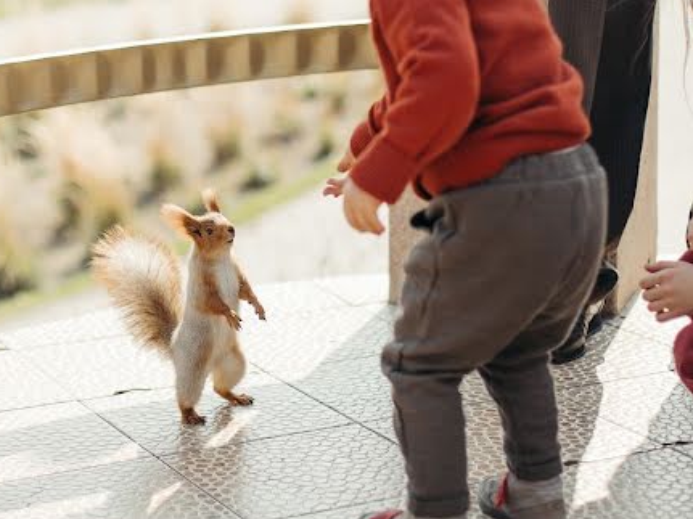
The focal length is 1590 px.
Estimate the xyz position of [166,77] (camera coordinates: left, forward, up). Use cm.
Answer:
(46, 402, 46)

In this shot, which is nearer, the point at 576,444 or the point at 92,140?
the point at 576,444

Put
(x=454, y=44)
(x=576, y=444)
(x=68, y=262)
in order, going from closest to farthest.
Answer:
(x=454, y=44), (x=576, y=444), (x=68, y=262)

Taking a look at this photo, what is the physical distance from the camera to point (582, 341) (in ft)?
12.2

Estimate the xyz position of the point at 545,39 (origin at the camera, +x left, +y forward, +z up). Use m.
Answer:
(-0.31, 2.54, 0.35)

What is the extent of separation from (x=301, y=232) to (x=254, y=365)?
444 centimetres

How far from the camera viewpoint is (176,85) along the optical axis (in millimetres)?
4000

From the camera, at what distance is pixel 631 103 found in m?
3.70

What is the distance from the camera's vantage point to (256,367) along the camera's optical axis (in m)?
3.75

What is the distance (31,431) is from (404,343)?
43.9 inches

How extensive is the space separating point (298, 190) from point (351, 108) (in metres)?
1.94

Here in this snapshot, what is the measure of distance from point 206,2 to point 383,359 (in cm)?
1027

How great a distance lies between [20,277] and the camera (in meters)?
8.06

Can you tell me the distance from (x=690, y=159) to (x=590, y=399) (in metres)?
5.19

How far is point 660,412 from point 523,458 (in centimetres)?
70

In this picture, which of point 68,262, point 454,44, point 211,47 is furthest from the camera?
point 68,262

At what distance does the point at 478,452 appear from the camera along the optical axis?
126 inches

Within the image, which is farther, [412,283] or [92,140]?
[92,140]

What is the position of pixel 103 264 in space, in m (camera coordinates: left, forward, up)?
(0.52, 3.41, -0.01)

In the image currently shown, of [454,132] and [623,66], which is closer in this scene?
[454,132]

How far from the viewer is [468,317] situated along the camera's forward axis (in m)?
2.54

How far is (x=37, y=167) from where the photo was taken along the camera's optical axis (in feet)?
30.7

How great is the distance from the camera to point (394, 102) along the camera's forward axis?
2441 mm
